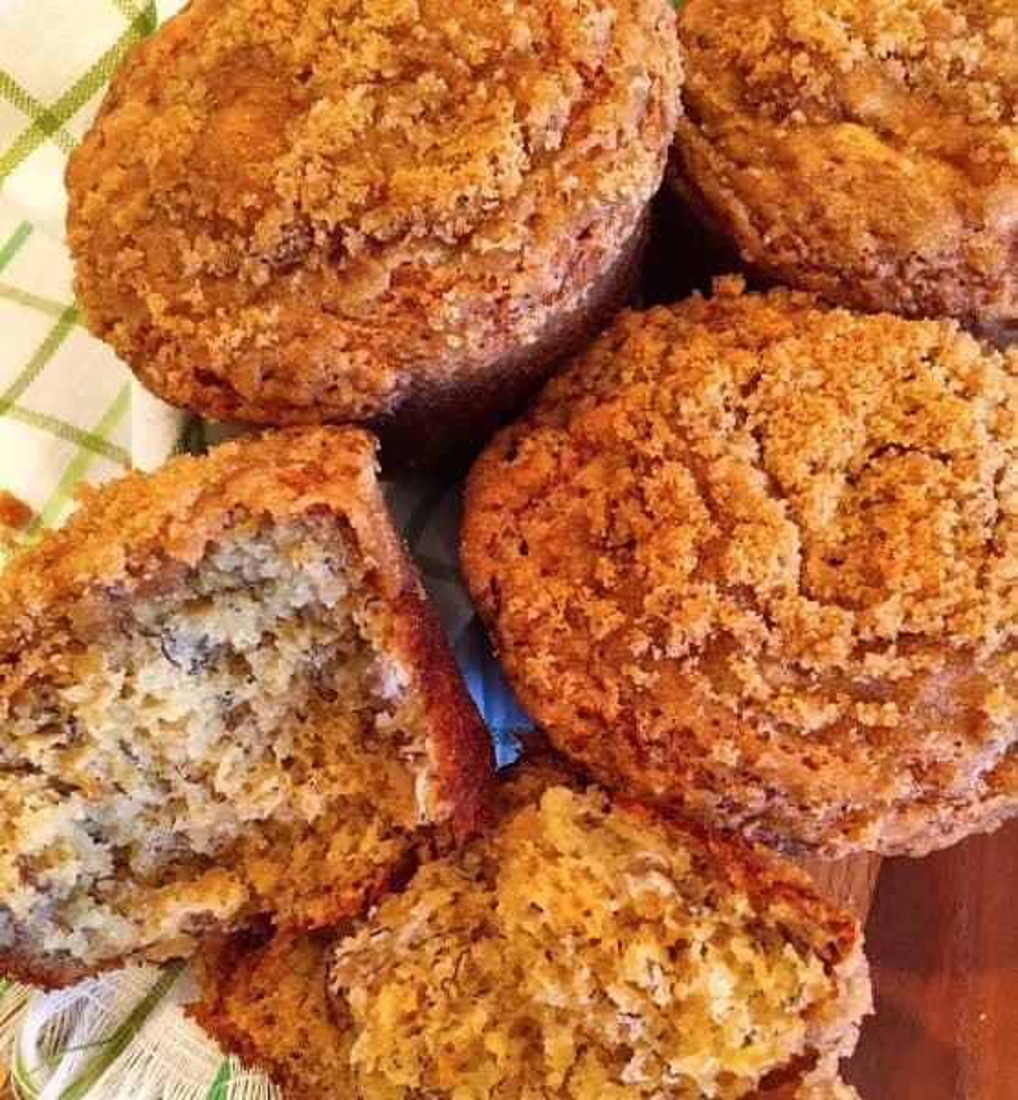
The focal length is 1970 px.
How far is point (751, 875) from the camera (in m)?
0.248
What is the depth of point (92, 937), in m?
0.259
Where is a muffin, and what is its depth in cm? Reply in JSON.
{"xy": [560, 967], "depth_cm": 24.7}
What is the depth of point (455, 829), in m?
0.257
